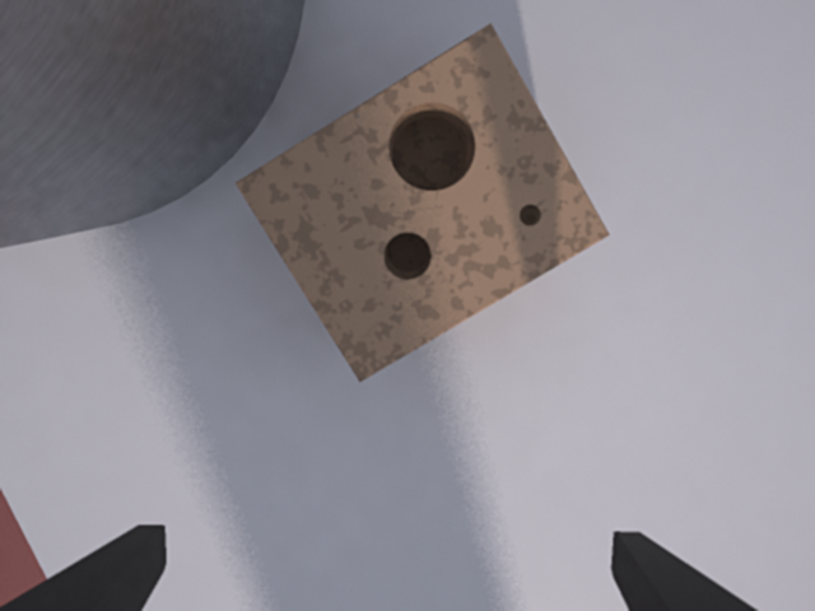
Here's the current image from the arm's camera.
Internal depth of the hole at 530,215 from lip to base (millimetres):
6
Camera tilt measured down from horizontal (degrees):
82
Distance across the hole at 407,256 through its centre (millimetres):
11
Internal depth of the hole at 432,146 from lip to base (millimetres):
28
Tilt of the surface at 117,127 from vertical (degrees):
2
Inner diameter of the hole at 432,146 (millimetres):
19
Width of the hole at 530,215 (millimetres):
5
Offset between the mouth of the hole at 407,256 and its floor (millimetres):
20
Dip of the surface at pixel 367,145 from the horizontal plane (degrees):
0
